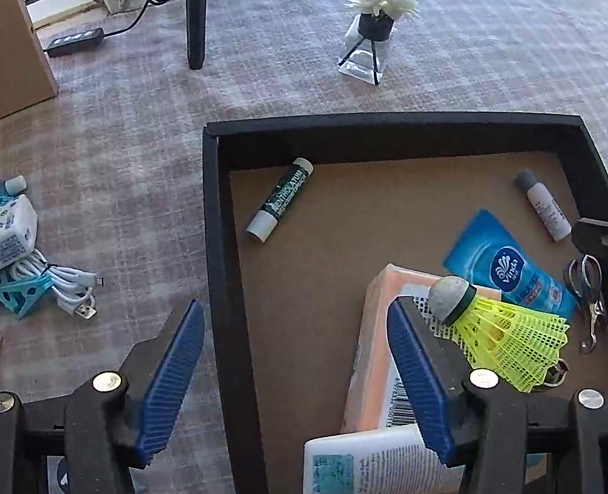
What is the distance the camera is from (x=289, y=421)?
235 millimetres

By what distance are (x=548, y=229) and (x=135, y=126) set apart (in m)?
0.37

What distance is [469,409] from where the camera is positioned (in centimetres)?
7.3

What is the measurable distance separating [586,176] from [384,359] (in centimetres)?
27.5

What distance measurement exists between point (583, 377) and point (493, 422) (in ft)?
0.97

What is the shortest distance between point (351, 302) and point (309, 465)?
0.12 m

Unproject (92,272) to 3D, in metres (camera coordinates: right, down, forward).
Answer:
(-0.154, 0.022, 0.251)

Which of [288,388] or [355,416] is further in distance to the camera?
[288,388]

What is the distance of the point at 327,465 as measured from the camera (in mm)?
167

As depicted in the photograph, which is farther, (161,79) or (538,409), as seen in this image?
(161,79)

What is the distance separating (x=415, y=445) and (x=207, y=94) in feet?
0.99

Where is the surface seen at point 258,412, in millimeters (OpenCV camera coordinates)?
(-29, 109, 235)

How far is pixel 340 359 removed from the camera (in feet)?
0.82

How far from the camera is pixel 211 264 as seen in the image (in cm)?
21.8

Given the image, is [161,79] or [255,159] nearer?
[255,159]

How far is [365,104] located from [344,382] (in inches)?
9.11

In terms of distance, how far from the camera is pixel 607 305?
0.914ft

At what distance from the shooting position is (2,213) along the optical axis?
22.2 cm

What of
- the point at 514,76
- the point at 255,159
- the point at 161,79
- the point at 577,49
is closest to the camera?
the point at 255,159

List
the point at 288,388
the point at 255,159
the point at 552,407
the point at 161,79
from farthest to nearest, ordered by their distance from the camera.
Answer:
the point at 161,79 → the point at 255,159 → the point at 288,388 → the point at 552,407

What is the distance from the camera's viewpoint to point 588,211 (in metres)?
0.30

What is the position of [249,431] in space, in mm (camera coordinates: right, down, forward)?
(-31, 110, 207)

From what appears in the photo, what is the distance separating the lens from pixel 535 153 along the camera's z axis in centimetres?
32.5
